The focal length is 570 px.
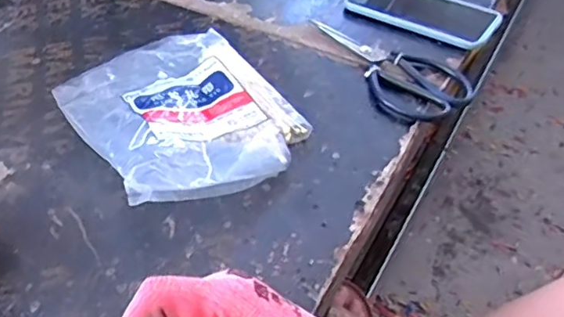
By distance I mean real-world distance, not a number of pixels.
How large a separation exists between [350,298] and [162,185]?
466 millimetres

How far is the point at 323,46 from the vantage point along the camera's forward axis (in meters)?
0.661

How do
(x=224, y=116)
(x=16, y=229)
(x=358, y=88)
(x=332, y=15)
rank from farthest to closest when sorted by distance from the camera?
(x=332, y=15) → (x=358, y=88) → (x=224, y=116) → (x=16, y=229)

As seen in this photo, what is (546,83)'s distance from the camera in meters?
1.441

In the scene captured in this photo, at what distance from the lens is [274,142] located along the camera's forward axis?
1.798 ft

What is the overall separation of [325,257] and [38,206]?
0.258m

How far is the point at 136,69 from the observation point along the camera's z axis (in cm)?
61.4

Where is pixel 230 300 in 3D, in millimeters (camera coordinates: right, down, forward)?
(-25, 66, 270)

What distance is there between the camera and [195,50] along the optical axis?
2.094 feet

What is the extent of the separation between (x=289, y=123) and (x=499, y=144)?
0.875 m

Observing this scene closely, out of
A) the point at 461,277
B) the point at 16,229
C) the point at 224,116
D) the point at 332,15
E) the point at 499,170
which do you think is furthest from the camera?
the point at 499,170

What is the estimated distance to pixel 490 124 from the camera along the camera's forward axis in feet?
4.460

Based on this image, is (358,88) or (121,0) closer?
(358,88)

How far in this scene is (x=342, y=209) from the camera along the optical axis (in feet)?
1.675

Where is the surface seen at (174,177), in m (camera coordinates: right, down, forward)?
(-0.088, 0.015, 0.459)

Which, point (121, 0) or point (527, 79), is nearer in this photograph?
point (121, 0)

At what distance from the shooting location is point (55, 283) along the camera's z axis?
447mm

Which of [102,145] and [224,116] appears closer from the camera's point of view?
[102,145]

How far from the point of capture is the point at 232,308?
270mm

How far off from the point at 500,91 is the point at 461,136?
0.179 m

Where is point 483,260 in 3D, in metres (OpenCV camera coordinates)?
(0.357, 0.182, 1.134)

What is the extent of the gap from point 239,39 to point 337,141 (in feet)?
0.641
